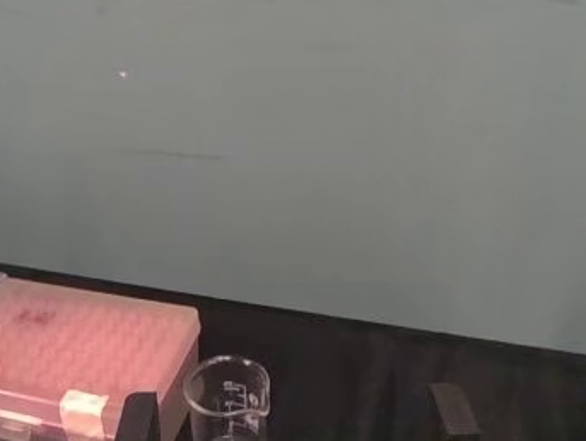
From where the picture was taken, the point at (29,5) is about 26.5 inches away.
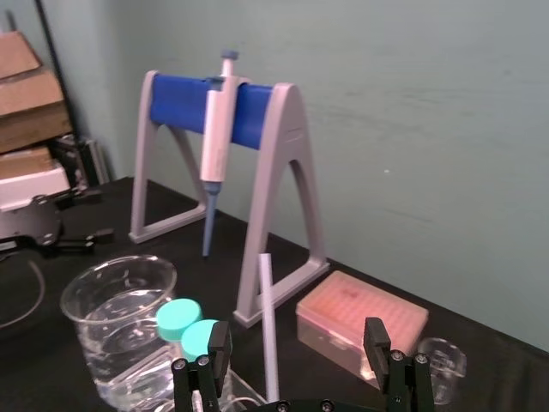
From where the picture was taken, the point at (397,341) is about 12.9 inches away.
